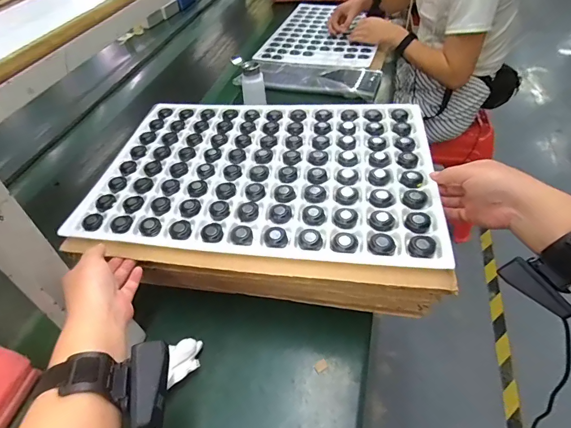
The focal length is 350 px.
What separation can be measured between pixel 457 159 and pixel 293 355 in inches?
43.11

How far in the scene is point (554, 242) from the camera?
0.37m

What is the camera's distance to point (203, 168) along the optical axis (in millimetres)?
563

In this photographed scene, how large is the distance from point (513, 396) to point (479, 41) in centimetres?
100.8

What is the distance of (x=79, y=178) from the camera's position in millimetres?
785

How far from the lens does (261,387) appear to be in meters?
0.45

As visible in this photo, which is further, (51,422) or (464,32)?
(464,32)

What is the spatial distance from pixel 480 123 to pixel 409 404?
97.5 centimetres

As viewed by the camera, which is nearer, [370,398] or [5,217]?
[5,217]

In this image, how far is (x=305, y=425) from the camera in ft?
1.37

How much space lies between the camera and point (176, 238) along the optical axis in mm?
466

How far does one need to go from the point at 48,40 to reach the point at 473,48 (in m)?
1.03

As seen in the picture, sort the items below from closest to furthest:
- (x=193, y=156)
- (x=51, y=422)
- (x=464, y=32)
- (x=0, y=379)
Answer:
(x=51, y=422)
(x=0, y=379)
(x=193, y=156)
(x=464, y=32)

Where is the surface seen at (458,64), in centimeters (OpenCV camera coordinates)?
(48.7, -42.3, 104.7)

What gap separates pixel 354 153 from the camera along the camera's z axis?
0.57m

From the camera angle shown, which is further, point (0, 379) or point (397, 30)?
point (397, 30)

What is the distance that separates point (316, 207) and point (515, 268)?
0.23 metres

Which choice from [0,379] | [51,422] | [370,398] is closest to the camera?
[51,422]

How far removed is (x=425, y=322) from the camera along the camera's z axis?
124.7 centimetres

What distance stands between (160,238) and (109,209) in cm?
10.7

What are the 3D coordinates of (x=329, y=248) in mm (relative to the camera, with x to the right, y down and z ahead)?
(53, 43, 444)

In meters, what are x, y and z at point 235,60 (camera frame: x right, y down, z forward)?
(-0.111, -0.335, 0.767)

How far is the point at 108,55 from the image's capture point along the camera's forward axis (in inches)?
51.81
